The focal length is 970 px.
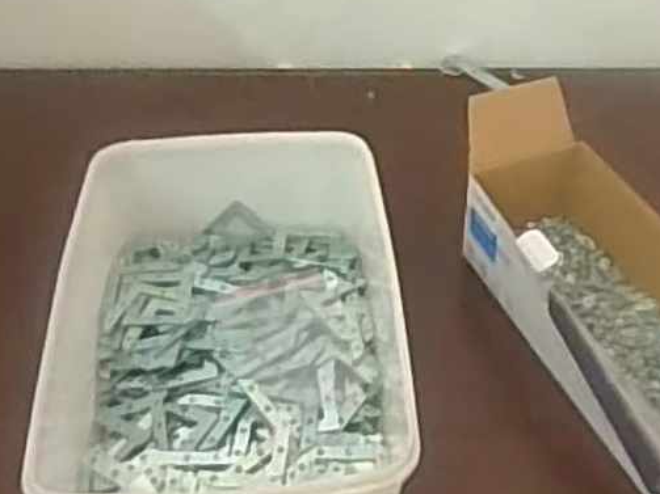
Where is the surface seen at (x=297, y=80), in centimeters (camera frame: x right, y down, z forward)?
(-2.8, -14.2, 82.4)

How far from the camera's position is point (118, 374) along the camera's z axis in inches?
21.71

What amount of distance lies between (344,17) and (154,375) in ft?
1.35

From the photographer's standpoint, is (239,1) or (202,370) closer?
(202,370)

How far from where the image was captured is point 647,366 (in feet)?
1.81

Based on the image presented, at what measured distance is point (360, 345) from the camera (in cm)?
55.5

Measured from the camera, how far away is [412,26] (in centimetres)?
84.5

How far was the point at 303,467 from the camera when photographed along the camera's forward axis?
1.599 feet

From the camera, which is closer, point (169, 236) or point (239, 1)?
point (169, 236)

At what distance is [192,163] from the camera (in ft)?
2.04

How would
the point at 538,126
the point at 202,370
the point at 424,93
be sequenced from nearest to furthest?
1. the point at 202,370
2. the point at 538,126
3. the point at 424,93

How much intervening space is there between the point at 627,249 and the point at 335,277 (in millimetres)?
190

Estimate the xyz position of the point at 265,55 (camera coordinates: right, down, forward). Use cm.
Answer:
(-5.8, -17.2, 87.0)

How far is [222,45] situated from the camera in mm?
874

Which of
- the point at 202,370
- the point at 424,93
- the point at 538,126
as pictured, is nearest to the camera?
the point at 202,370

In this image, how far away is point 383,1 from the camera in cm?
83.2

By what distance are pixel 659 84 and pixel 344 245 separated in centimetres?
37.5

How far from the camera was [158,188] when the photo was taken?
2.059ft

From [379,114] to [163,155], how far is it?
25.3 cm

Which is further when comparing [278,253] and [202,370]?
[278,253]

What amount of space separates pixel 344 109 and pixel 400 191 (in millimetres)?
85

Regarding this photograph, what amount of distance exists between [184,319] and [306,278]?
0.254ft

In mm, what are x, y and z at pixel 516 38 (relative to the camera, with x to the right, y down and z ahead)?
(165, -185, 846)
